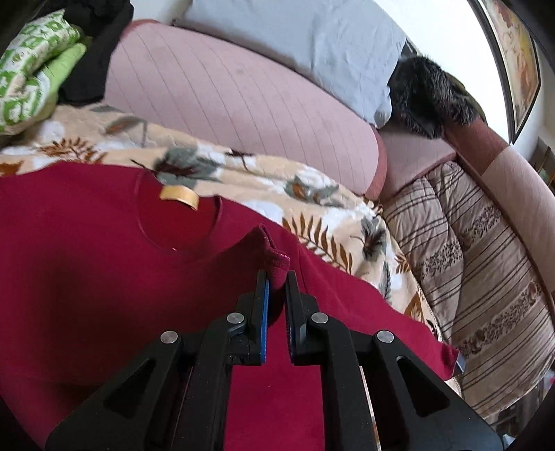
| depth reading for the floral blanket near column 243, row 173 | 13.1 inches. |
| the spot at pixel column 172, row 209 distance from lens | 8.7 inches. |
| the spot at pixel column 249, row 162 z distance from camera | 13.1 inches. |
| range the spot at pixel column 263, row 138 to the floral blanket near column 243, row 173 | 3.0 inches. |
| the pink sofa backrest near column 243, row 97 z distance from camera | 12.1 inches. |
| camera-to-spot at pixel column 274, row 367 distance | 6.2 inches. |
